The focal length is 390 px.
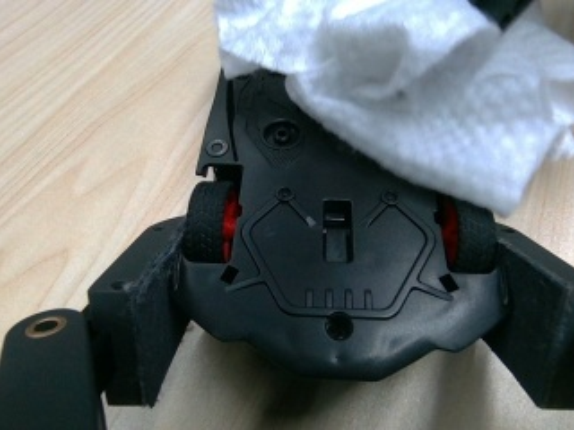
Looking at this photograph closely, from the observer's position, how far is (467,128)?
83 millimetres

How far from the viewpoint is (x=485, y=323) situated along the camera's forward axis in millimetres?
69

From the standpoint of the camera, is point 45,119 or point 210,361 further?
point 45,119

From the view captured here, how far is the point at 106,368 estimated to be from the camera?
0.06m

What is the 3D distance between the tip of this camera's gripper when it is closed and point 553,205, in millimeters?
72

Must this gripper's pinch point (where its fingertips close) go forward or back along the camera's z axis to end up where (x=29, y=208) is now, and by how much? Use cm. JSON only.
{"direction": "forward", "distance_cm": 2.7}

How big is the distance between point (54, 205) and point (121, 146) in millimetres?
32

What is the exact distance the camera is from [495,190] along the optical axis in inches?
3.17

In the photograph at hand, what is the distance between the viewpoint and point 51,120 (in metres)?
0.16

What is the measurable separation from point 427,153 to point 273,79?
0.141 feet

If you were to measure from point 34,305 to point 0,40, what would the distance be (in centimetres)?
16.0

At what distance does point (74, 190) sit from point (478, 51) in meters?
0.14

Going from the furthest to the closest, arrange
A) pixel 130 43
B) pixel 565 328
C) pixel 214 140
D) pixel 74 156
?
pixel 130 43 → pixel 74 156 → pixel 214 140 → pixel 565 328

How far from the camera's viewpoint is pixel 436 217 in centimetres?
8.1

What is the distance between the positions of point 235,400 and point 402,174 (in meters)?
0.07

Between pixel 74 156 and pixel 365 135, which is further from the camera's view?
pixel 74 156

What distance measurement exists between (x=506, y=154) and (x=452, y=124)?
1.3cm

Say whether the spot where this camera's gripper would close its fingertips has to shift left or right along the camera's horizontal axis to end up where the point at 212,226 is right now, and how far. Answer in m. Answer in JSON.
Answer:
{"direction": "left", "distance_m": 0.026}

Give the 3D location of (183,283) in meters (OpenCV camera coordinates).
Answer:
(-0.019, 0.013, 0.073)

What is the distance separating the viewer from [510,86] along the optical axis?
0.08 m

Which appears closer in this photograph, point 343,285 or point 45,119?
point 343,285

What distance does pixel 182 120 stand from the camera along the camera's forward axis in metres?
0.16

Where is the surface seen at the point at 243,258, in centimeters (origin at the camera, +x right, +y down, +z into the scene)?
(-0.8, 0.8, 7.3)

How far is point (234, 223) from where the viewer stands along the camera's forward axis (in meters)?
0.08

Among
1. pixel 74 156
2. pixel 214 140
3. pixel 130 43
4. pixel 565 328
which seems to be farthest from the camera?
pixel 130 43

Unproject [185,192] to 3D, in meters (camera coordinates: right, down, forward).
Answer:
(-0.035, -0.008, 0.136)

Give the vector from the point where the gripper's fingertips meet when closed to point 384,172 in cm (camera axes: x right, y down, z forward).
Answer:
(0.9, -1.6, -3.2)
